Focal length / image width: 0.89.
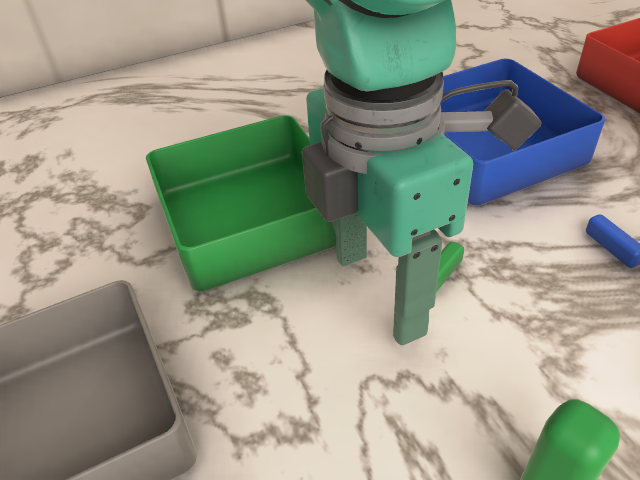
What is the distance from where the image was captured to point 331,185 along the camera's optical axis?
31.3 cm

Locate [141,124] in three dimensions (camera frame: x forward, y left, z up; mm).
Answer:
(633, 198, 128)

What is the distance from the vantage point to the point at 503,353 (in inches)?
15.54

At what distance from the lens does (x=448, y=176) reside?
290mm

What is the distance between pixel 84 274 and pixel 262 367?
181 mm

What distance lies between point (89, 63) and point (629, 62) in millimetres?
619

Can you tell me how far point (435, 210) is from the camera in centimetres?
30.2

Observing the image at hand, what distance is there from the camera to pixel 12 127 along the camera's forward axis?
0.643 meters

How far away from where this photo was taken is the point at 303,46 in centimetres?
75.2

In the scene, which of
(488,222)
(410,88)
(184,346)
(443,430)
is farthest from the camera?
(488,222)

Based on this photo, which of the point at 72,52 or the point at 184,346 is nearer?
the point at 184,346

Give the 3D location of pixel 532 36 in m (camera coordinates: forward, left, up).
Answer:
(0.739, -0.275, 0.263)

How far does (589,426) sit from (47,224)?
1.516ft

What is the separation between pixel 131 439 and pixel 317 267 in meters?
0.187

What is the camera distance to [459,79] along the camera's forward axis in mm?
586

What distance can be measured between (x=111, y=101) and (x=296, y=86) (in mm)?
219

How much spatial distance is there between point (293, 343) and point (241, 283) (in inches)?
2.90

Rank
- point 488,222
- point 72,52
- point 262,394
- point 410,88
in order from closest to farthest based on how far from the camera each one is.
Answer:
point 410,88 → point 262,394 → point 488,222 → point 72,52

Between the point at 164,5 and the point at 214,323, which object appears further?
the point at 164,5

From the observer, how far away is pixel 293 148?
55.9 centimetres

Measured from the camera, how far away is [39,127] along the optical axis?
2.099ft

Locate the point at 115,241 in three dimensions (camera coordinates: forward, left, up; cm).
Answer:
(49.7, 17.8, -0.1)

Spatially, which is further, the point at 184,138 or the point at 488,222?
the point at 184,138
